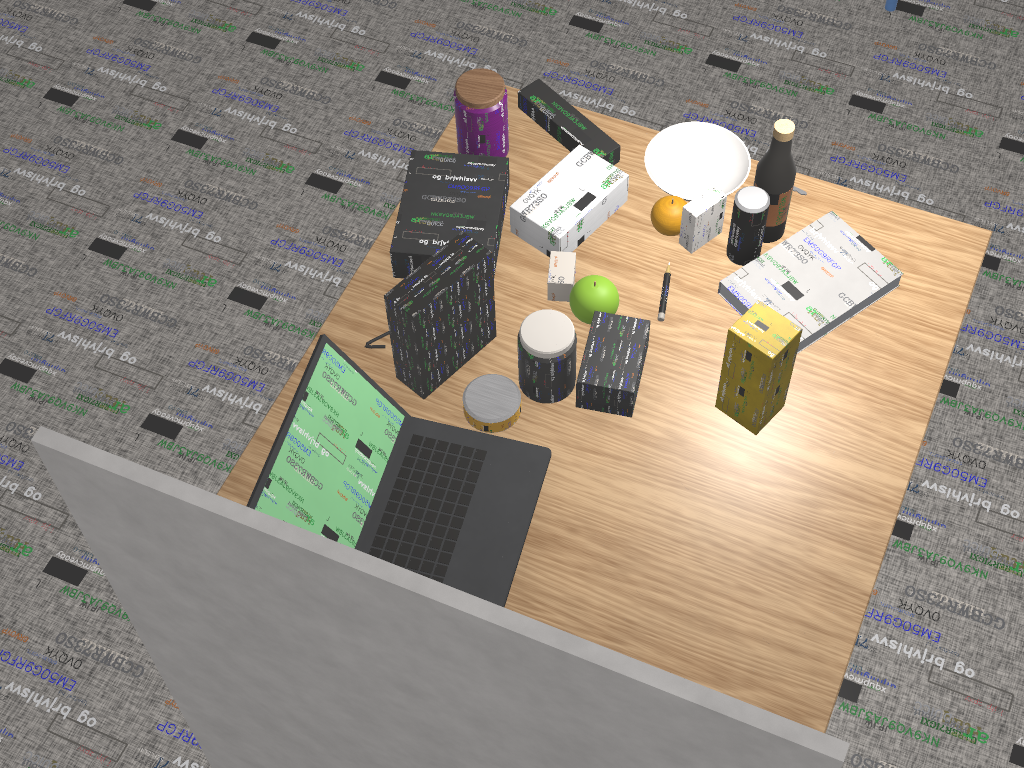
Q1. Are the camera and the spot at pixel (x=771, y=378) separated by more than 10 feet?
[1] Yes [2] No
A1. [2] No

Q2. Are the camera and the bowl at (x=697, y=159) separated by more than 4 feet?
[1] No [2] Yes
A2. [2] Yes

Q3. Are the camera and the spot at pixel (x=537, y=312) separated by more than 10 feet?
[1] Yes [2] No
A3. [2] No

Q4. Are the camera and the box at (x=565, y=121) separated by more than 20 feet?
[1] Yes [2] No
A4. [2] No

